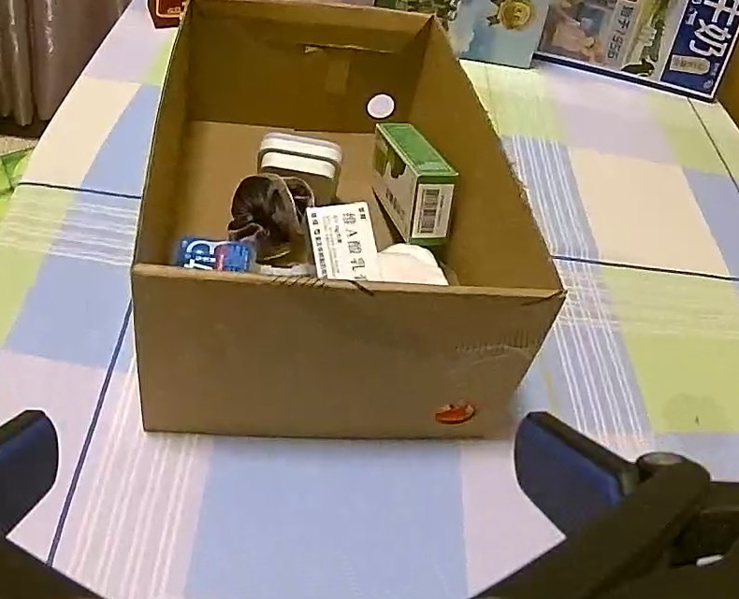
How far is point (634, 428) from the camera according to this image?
458mm

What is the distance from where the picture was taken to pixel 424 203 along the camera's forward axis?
0.481 metres

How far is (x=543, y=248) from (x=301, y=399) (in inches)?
6.01

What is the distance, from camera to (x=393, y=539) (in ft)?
1.221

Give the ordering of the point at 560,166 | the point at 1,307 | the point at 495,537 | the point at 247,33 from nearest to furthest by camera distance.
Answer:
the point at 495,537 < the point at 1,307 < the point at 247,33 < the point at 560,166

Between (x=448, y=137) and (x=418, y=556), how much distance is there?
0.312 m

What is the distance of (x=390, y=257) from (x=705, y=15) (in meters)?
0.614

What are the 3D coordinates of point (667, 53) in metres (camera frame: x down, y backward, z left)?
(-0.309, -0.812, -0.396)

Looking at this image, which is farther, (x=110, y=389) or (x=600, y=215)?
(x=600, y=215)

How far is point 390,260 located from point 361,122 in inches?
8.58

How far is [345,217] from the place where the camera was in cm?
43.1

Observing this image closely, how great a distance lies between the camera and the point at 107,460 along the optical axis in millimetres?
368

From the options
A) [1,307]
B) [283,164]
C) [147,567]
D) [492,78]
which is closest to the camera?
[147,567]

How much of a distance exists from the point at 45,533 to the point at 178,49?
342 mm

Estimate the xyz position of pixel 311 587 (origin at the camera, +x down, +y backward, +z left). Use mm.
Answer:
(151, -344, 27)

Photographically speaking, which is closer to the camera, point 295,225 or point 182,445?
point 182,445

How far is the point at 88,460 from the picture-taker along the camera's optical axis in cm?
36.6

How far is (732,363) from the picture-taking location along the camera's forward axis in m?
0.523

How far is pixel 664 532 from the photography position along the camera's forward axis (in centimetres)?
8.0

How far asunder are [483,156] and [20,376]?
12.99 inches

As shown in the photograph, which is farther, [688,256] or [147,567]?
[688,256]

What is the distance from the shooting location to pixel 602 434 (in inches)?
17.71

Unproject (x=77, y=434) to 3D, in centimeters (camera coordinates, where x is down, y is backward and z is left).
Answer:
(8.1, -37.5, 16.7)
